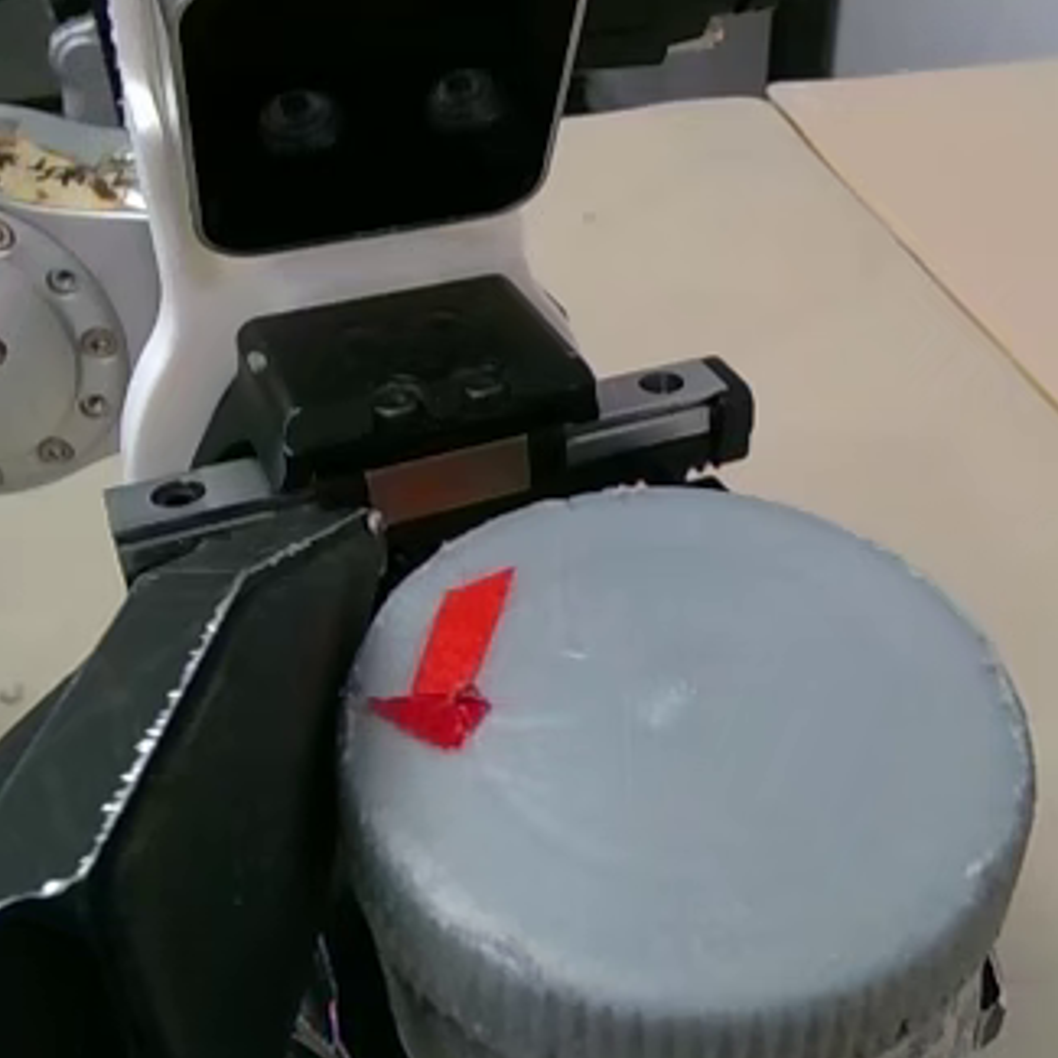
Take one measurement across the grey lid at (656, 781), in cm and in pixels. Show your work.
Real size: about 4.6 cm
Edge pixels: (351, 741), (1025, 830)
Size in the image = sqrt((1025 - 351)^2 + (830 - 741)^2) = 680 px
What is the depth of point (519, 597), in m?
0.095
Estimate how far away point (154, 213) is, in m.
0.140
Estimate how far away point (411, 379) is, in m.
0.143
